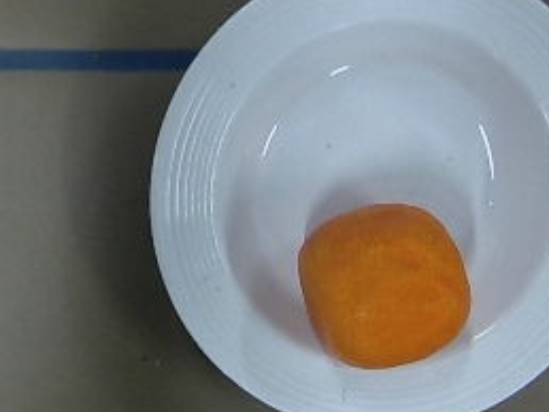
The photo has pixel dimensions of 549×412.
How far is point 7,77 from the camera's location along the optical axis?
45.2cm

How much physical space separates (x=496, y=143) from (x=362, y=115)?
6.5 centimetres

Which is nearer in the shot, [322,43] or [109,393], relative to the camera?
[322,43]

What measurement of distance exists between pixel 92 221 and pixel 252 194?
78mm

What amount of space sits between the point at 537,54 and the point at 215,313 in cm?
18.9

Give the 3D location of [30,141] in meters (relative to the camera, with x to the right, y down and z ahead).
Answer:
(-0.116, -0.031, 0.459)

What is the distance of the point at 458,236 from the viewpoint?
0.503m

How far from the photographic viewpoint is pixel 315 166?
0.483 m

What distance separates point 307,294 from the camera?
1.498ft

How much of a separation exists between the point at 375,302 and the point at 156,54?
153 millimetres

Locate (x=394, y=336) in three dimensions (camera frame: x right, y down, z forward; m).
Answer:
(0.050, 0.056, 0.437)

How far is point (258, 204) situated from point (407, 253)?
0.253 ft

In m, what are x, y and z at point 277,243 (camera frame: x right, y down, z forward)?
(0.001, 0.018, 0.482)

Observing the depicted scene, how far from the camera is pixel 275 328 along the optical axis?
471mm

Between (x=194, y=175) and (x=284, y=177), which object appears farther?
(x=284, y=177)

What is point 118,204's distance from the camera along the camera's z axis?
473 millimetres

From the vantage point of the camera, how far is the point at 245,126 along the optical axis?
1.494 feet

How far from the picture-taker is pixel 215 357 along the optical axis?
1.514ft

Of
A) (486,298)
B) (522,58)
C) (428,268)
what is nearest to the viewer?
(428,268)

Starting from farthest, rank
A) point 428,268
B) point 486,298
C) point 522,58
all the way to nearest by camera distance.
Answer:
point 486,298 > point 522,58 > point 428,268

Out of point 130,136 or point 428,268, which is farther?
point 130,136

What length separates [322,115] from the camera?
0.476 meters

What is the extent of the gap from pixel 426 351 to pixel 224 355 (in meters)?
0.090
